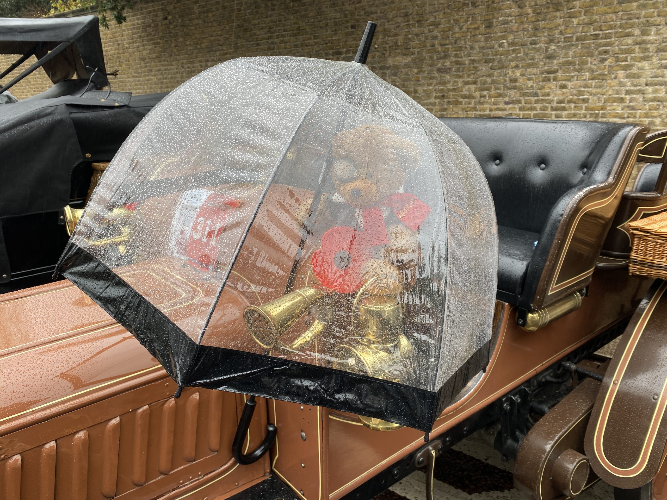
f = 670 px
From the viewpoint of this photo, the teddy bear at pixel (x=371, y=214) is 52 inches away.
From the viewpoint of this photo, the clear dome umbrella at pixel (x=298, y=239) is 51 inches away.
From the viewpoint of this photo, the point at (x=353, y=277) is 51 inches away.
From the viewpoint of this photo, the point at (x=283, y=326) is 51 inches away.
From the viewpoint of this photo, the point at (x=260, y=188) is 51 inches away.
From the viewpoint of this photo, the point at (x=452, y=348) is 52 inches away.
